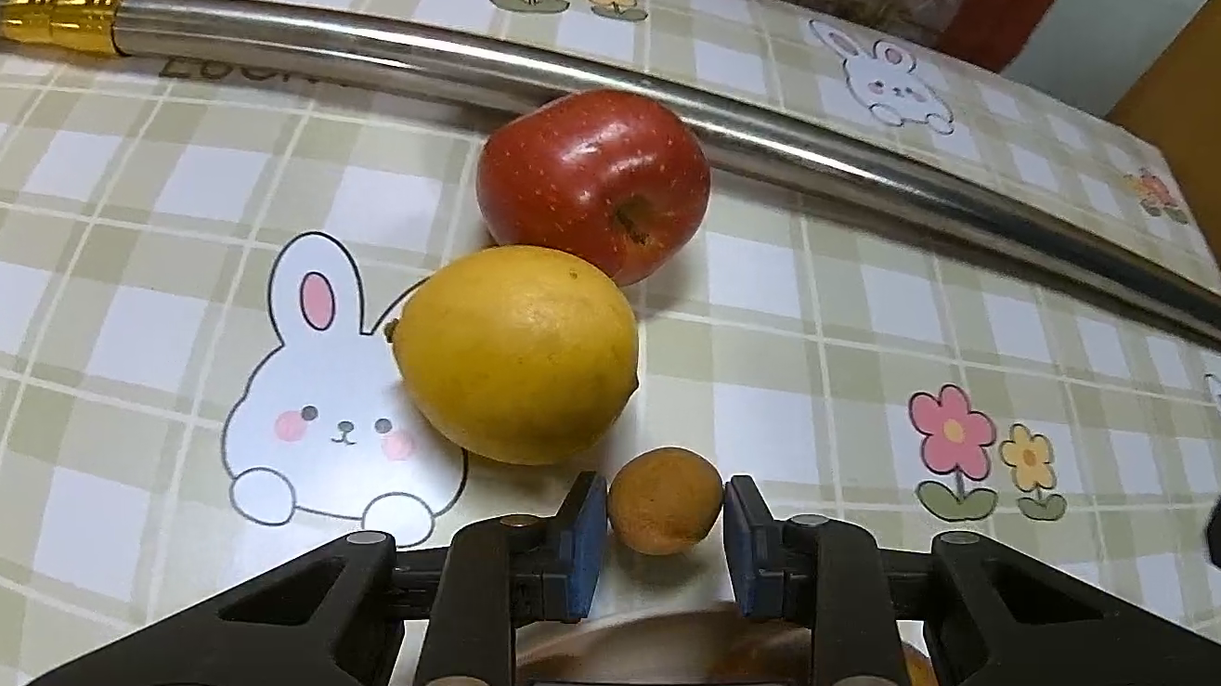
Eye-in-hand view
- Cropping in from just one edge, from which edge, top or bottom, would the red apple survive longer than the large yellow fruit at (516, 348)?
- bottom
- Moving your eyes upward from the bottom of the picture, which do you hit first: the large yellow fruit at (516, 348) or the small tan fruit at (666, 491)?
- the small tan fruit
